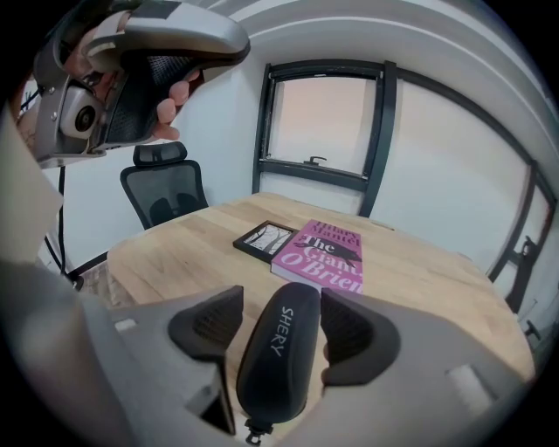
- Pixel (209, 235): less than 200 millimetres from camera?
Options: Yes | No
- No
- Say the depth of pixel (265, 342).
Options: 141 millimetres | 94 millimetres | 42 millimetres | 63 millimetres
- 94 millimetres
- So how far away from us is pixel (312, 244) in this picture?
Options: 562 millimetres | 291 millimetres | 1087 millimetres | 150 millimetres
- 291 millimetres
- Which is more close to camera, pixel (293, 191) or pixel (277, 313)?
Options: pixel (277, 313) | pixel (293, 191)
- pixel (277, 313)
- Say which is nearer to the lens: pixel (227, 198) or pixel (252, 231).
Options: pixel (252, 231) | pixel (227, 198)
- pixel (252, 231)
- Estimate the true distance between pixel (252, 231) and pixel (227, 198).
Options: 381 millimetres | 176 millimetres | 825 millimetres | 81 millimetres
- 825 millimetres
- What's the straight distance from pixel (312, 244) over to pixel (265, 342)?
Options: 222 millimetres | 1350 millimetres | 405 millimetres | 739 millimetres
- 222 millimetres
